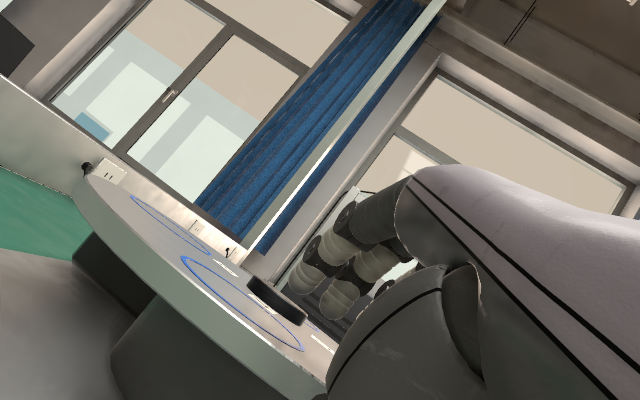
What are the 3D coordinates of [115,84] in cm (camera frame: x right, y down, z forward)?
(-676.9, -382.3, 1354.6)

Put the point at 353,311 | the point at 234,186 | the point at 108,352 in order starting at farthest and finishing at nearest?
1. the point at 234,186
2. the point at 353,311
3. the point at 108,352

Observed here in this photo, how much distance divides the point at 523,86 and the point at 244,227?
2403mm

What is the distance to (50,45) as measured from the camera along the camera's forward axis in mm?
3457

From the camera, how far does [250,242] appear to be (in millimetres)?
1874

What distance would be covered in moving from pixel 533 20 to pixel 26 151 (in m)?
3.796

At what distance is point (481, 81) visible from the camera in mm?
3308

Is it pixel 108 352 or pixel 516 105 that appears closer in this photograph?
pixel 108 352

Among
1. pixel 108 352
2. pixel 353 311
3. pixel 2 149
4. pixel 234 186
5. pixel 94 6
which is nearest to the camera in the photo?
pixel 108 352

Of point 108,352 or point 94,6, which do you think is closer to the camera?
point 108,352

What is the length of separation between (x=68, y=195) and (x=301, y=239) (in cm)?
233.9

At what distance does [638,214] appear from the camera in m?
2.908

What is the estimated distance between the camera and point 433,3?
218.4 cm

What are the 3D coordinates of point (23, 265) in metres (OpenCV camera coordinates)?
(-0.212, 0.047, 0.292)

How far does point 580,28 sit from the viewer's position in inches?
125.39

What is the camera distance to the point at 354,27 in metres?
3.130

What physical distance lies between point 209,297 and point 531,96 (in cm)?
356.3

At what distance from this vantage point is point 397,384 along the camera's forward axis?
0.241 ft

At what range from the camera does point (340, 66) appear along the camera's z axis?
3058mm

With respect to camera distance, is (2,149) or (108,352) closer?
(108,352)

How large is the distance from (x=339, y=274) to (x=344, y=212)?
0.038m

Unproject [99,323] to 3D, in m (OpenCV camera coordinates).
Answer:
(-0.157, 0.088, 0.292)

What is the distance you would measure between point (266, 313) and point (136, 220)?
0.085 meters
